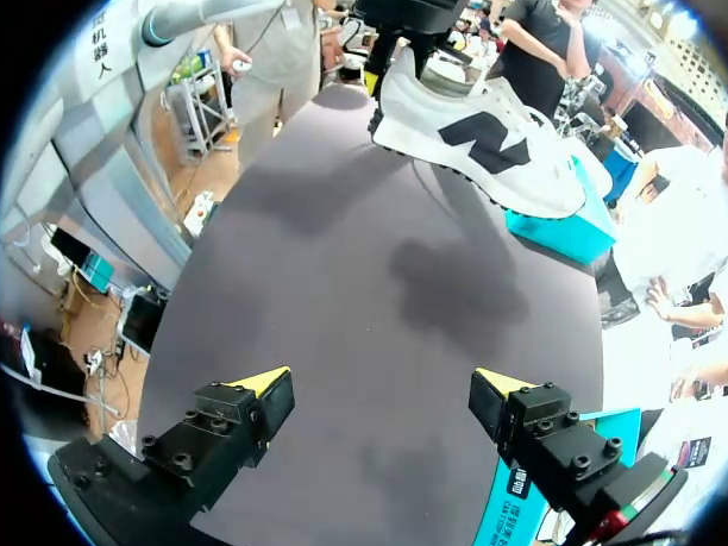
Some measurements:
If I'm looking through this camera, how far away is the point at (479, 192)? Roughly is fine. 22 inches
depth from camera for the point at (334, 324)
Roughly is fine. 15 inches
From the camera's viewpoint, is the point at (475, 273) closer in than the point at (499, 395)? nope
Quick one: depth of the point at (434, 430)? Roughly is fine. 13 inches
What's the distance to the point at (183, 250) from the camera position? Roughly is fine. 27 inches
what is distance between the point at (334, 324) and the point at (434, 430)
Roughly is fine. 9 inches
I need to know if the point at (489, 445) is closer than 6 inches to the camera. nope
